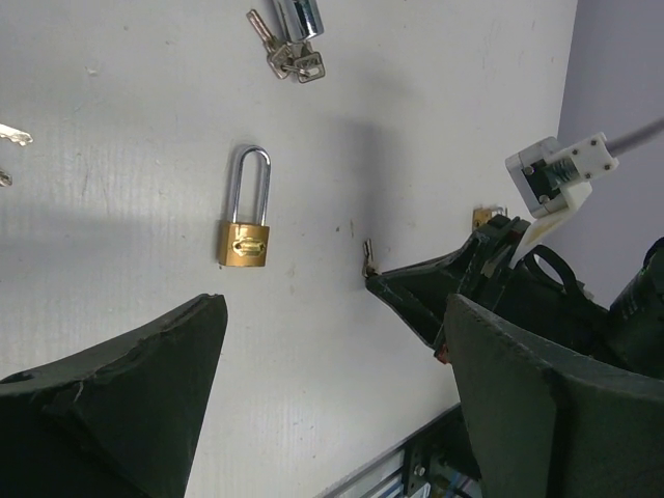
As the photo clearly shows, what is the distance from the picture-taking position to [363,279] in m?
0.35

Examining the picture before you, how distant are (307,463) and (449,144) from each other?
32.8 centimetres

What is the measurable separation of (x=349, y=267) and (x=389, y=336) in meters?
0.10

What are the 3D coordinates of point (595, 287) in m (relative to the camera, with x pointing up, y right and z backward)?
(-0.058, 0.435, -0.667)

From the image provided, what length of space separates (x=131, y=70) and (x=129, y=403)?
0.17m

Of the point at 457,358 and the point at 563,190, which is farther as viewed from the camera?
the point at 563,190

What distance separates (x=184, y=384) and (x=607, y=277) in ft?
2.40

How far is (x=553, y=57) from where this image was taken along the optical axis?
592 mm

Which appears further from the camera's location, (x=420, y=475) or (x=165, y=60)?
(x=420, y=475)

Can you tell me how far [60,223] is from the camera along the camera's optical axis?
0.599 ft

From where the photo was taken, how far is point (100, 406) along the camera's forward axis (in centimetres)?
7.3

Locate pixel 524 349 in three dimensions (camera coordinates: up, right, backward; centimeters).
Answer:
(-2.2, 4.3, -9.1)

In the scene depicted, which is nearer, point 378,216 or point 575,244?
point 378,216

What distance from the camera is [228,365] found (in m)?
0.26

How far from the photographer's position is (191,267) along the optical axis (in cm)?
23.2

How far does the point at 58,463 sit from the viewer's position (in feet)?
0.21

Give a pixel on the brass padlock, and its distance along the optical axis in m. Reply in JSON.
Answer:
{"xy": [245, 241], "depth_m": 0.243}

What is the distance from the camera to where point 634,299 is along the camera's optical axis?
0.651 ft
